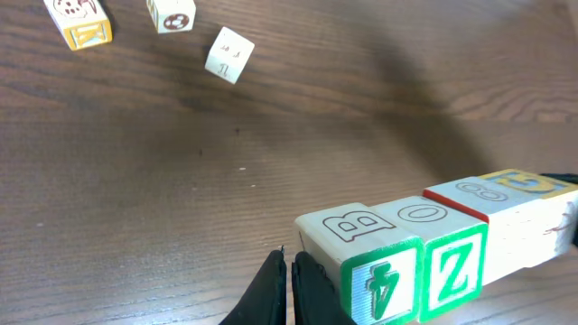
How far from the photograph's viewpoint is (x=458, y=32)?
0.451 meters

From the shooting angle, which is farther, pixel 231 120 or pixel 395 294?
pixel 231 120

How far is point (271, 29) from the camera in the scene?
0.994 ft

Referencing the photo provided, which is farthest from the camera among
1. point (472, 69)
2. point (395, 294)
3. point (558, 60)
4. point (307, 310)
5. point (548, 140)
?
point (558, 60)

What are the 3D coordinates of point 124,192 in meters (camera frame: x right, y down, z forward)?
(-0.124, 0.022, 0.217)

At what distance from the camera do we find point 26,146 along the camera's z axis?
0.649 feet

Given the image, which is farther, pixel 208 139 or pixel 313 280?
pixel 208 139

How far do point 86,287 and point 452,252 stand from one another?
0.223 meters

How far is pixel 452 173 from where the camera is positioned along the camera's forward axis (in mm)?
376

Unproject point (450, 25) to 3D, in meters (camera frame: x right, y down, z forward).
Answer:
(0.244, -0.211, 0.445)

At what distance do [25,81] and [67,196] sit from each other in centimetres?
8.7

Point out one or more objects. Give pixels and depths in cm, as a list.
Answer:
- white red-edged block [483, 202]: 10.9 cm

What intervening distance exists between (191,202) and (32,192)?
103mm

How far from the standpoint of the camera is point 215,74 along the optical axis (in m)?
0.266

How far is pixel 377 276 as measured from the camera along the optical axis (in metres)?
0.082

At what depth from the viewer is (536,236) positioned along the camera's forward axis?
11.3 cm

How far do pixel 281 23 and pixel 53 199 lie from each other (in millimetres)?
256

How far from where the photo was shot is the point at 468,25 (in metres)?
0.467
